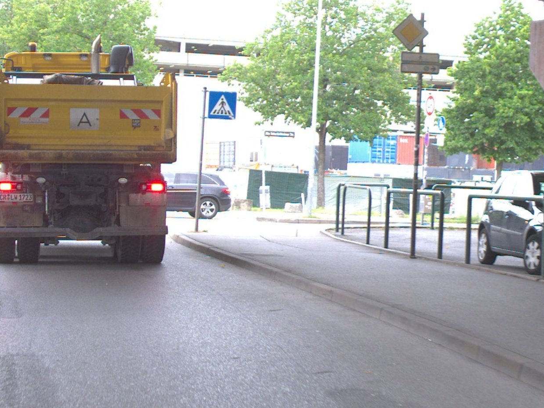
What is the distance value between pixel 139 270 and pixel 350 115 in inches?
1650

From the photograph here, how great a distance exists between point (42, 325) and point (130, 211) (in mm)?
7148

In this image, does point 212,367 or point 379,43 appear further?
point 379,43

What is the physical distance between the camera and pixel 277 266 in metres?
20.4

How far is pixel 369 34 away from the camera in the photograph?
63689 mm

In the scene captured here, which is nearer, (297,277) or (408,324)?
(408,324)

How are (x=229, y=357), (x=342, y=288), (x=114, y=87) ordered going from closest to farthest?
1. (x=229, y=357)
2. (x=342, y=288)
3. (x=114, y=87)

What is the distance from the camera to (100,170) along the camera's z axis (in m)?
21.1

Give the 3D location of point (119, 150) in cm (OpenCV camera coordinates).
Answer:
(-208, -72, 2063)

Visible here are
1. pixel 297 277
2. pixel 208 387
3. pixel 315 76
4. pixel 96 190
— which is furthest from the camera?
pixel 315 76

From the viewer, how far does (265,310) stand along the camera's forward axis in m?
15.5

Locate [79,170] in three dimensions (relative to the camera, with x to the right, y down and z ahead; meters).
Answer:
(-2.68, -0.46, 21.08)

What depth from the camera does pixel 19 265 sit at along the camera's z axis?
21.5 m

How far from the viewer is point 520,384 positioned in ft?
34.3

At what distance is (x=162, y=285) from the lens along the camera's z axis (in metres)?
18.6

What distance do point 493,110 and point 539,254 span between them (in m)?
45.5

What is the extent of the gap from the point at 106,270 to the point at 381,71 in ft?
140

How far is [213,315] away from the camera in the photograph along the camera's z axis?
15034 millimetres

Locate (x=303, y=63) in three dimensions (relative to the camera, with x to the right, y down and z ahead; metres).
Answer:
(1.31, -5.80, 62.45)

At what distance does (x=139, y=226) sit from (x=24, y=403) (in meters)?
11.9

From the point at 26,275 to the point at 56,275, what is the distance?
422 millimetres

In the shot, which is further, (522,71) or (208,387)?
(522,71)

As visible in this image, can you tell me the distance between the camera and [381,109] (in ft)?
211
